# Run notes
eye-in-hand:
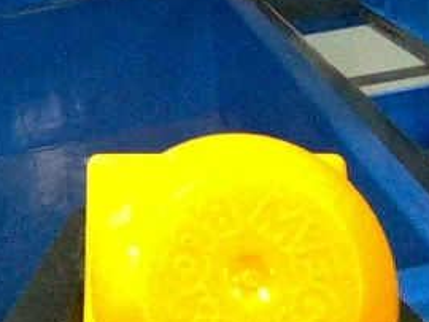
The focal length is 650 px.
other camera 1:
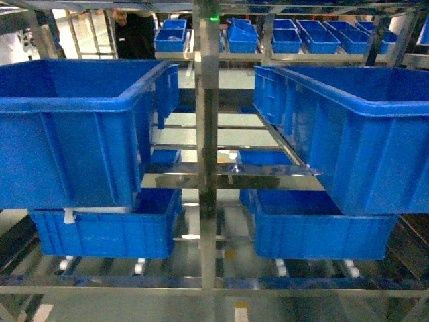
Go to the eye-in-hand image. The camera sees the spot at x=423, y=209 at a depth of 32 centimeters.
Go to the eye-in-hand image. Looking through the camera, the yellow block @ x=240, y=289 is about 6 centimeters away.
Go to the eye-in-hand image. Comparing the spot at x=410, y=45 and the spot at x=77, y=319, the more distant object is the spot at x=410, y=45.
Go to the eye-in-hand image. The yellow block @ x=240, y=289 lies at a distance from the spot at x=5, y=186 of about 65 centimeters.
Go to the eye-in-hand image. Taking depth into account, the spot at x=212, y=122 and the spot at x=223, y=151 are 65 centimeters apart.
